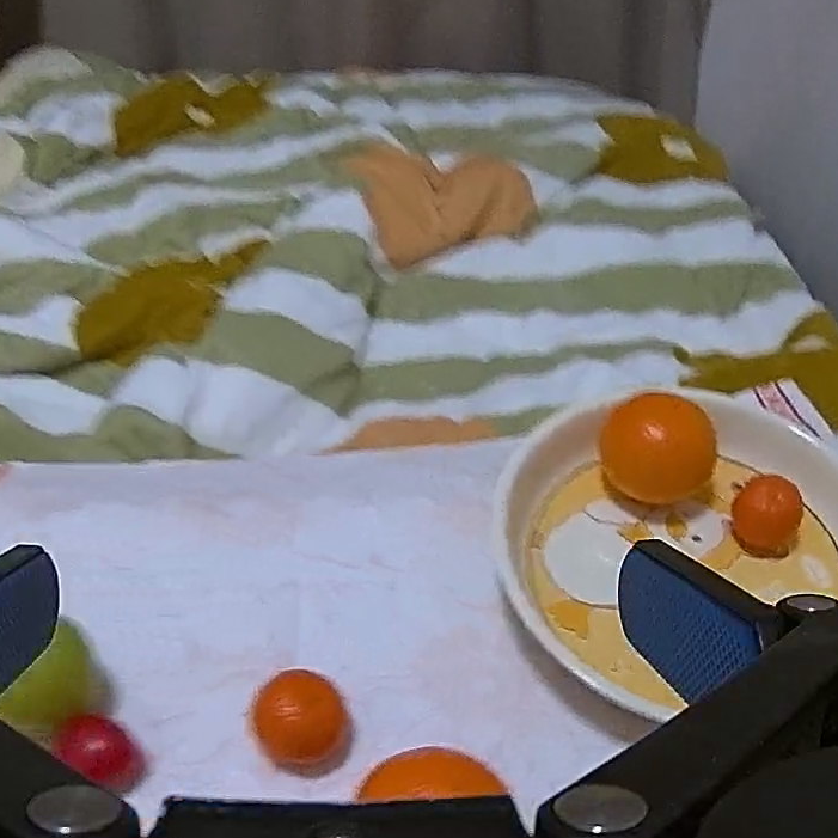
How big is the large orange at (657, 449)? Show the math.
True size: about 5.2 cm
Edges: (657, 393), (657, 503)
Apparent size = 503 - 393 = 110 px
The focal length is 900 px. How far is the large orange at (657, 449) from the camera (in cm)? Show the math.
Depth = focal length * true size / apparent size = 900 * 5.2 / 110 = 42.5 cm
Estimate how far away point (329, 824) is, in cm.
6.1
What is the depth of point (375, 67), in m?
1.459
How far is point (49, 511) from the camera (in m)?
0.425
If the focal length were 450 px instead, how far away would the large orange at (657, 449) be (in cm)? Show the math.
Depth = focal length * true size / apparent size = 450 * 5.2 / 110 = 21.3 cm
